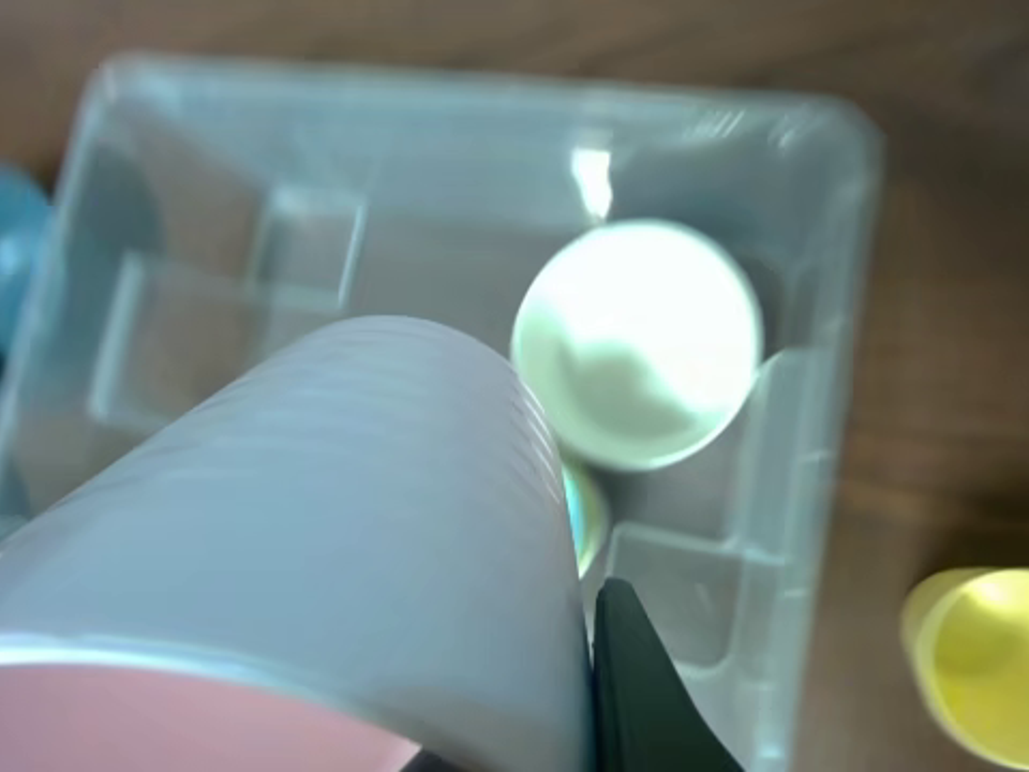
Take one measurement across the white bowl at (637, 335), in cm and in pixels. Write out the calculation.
Physical size: about 11.8 cm
Opposite edges: (575, 243), (708, 442)
Size in pixels = sqrt((708 - 575)^2 + (442 - 243)^2) = 239 px
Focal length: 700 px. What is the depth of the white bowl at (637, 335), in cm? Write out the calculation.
Distance from the camera = focal length * physical size / size in pixels = 700 * 11.8 / 239 = 34.6 cm
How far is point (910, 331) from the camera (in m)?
0.380
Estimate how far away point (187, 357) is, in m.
0.431
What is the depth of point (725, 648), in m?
0.374
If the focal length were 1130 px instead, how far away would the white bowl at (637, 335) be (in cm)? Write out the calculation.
Distance from the camera = focal length * physical size / size in pixels = 1130 * 11.8 / 239 = 55.8 cm
